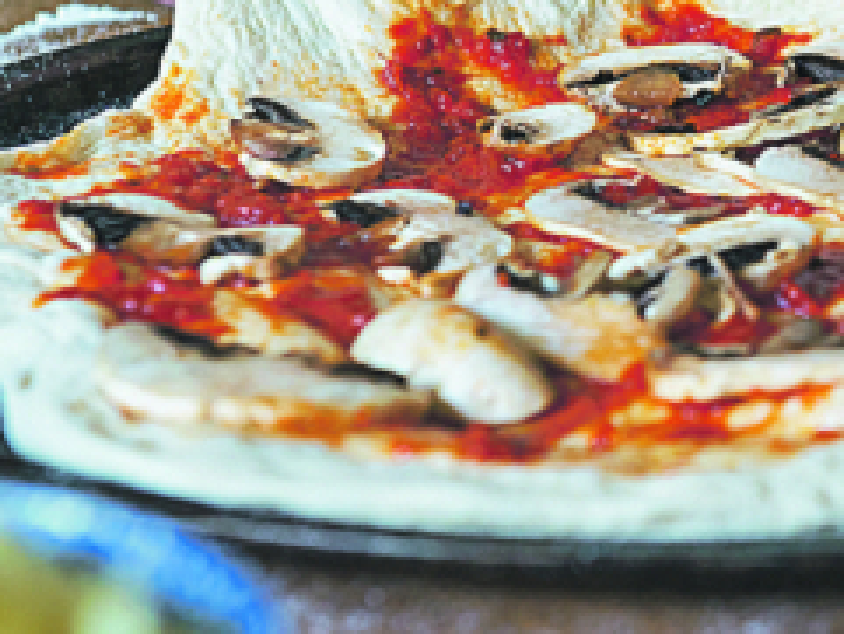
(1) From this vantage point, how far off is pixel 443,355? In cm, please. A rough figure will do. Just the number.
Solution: 49
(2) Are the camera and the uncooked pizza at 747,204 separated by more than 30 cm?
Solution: Yes.
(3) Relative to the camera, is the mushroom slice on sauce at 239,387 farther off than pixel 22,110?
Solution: No.
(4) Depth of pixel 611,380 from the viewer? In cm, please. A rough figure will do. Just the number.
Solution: 49
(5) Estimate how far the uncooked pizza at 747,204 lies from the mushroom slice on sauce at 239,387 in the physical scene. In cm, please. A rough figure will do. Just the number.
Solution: 13
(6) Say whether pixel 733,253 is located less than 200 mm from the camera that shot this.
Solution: No.
